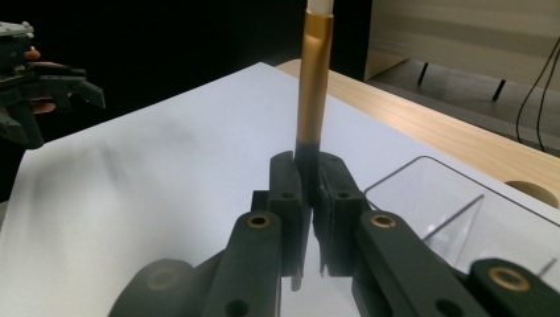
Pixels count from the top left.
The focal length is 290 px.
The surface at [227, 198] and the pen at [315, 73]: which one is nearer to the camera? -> pen at [315, 73]
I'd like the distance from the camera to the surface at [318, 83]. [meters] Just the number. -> 0.081
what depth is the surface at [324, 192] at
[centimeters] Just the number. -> 8.4
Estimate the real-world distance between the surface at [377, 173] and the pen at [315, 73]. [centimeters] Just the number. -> 27.6
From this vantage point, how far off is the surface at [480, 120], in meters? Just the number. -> 1.419
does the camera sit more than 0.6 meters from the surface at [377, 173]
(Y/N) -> N.
